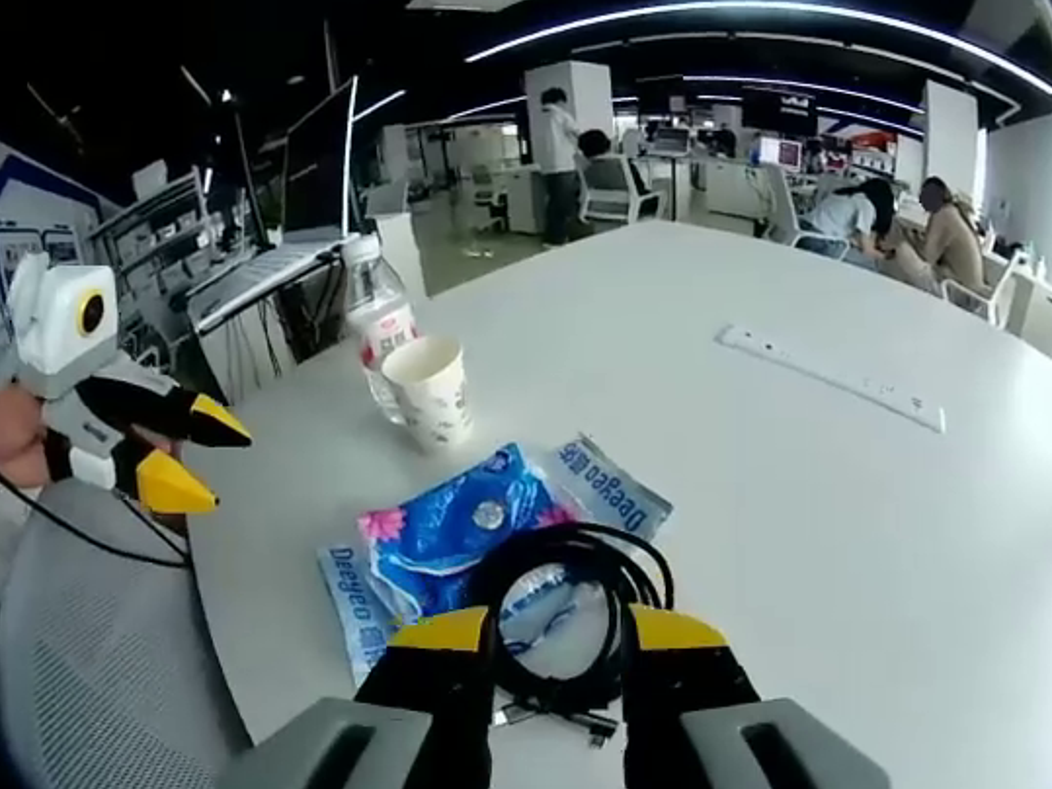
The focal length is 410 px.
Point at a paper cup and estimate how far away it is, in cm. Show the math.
Location: (442, 379)
Opposite edges: (400, 407), (464, 379)
Apparent size = √((464 − 400)² + (407 − 379)²) = 70 px
True size ≈ 5.4 cm
Distance from the camera = focal length × true size / apparent size = 410 × 5.4 / 70 = 31.6 cm
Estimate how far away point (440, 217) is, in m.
4.432
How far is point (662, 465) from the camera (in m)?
0.303
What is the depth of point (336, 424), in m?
0.391
